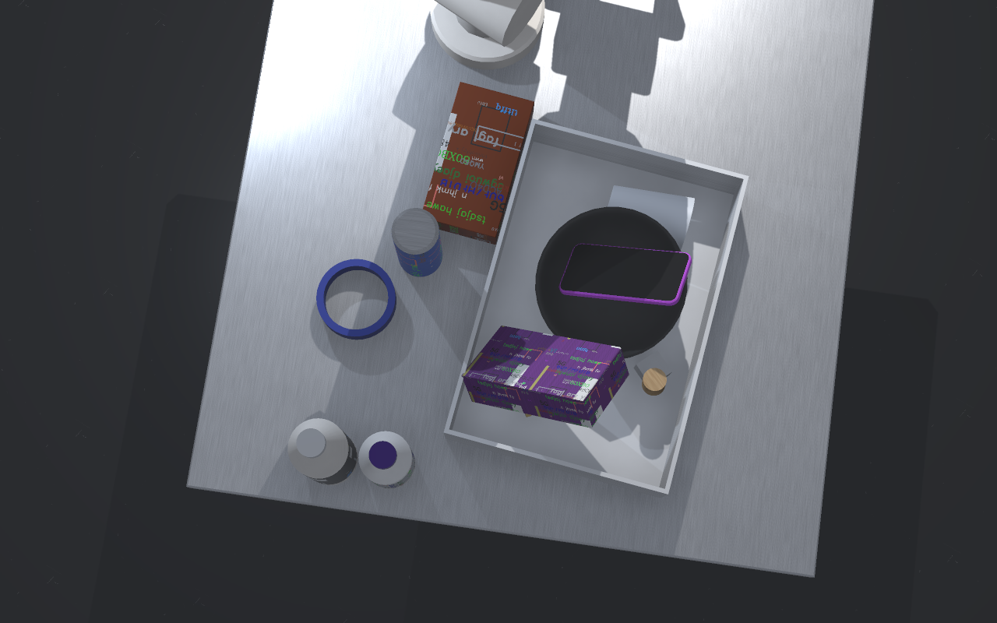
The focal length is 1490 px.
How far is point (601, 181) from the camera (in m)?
1.802
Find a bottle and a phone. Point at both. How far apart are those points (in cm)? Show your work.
Bottle: pixel (322, 452), depth ≈ 155.5 cm
Phone: pixel (625, 274), depth ≈ 170.1 cm
Gap across the image ≈ 37.8 cm
Depth gap = 170.1 − 155.5 = 14.6 cm
Distance = √(gap across the image² + depth gap²) = √(37.8² + 14.6²) = 40.5 cm
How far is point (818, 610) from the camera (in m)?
2.506
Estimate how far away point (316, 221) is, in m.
1.794
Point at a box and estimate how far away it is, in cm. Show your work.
Position in the image: (478, 162)
Opposite edges: (457, 233), (497, 92)
Size in pixels = √((497 − 457)² + (233 − 92)²) = 147 px
Actual size ≈ 17.9 cm
Distance = focal length × actual size ÷ size in pixels = 1490 × 17.9 ÷ 147 = 181.4 cm
